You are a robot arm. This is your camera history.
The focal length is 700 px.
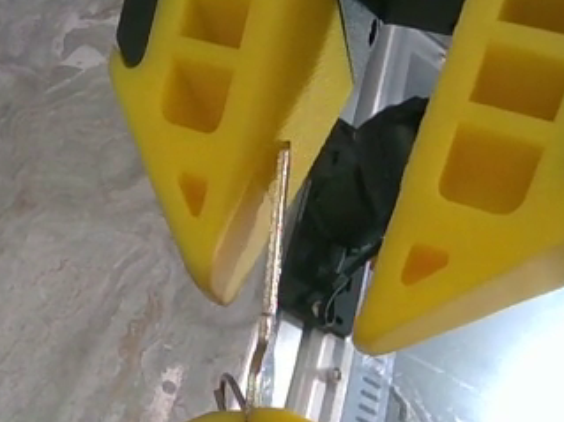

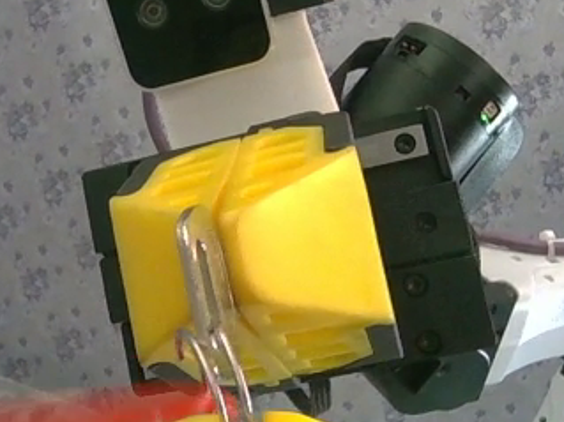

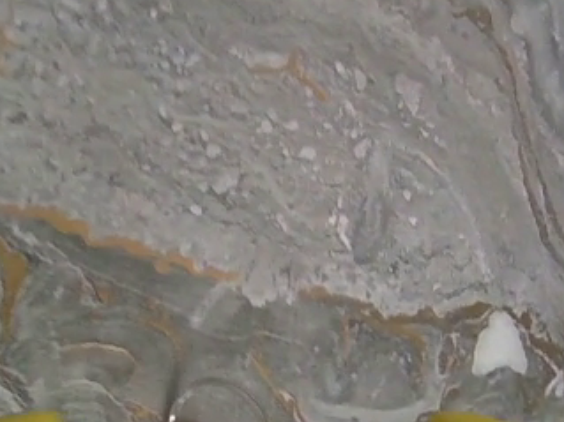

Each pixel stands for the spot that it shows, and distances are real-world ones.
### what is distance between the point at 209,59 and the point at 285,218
4.0 cm

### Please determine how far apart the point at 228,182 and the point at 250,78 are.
2.4 cm

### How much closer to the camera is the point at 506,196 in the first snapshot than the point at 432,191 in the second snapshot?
9.0 cm

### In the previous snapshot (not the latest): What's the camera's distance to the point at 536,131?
73.1 cm

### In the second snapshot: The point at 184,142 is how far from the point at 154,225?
8.0 cm

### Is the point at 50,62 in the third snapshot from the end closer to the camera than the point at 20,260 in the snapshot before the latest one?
Yes

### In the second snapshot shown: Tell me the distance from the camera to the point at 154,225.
12.2 cm

